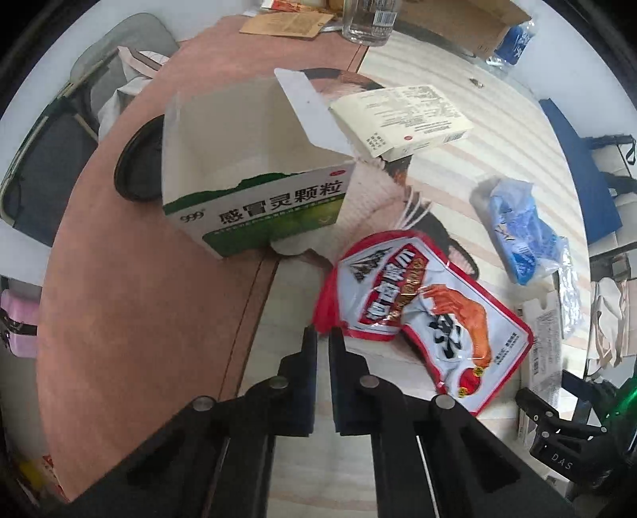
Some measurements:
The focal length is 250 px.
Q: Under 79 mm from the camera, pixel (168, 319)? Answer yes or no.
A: No.
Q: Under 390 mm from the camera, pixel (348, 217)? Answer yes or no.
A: Yes.
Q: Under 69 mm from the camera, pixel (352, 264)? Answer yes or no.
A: No.
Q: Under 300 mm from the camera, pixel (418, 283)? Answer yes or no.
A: Yes.
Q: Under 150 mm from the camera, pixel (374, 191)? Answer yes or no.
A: No.
